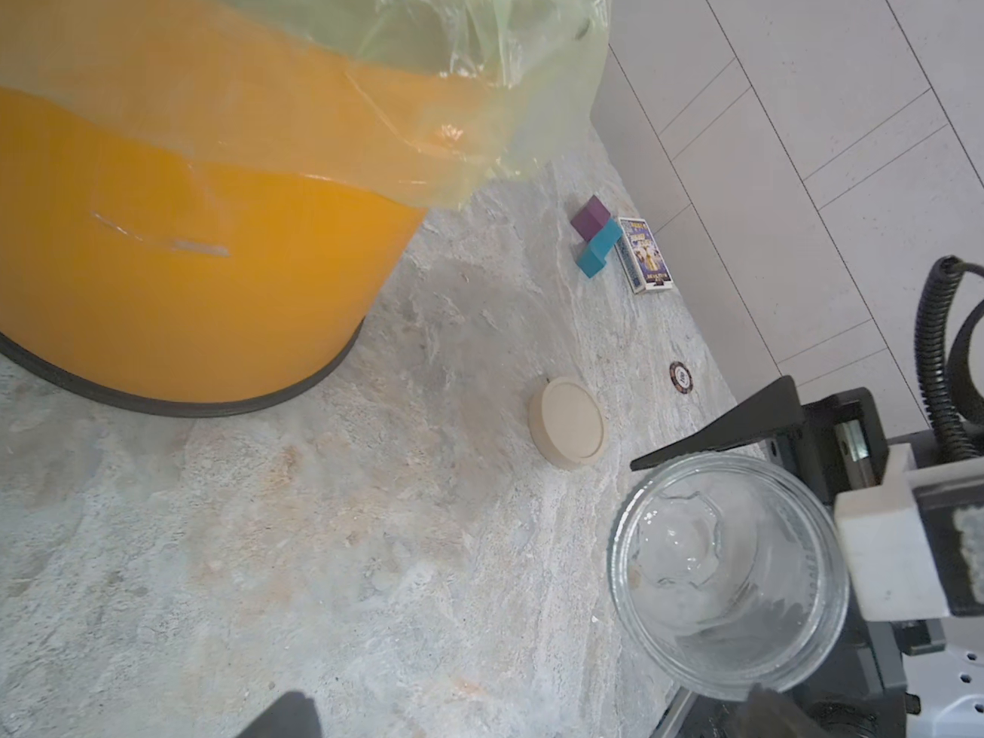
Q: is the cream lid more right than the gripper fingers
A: Yes.
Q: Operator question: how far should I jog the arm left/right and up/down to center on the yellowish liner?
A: Left: 3.9 cm / up: 11.0 cm.
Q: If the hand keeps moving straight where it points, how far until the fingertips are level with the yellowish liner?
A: 9.0 cm.
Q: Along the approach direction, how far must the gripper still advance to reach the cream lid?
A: 33.5 cm.
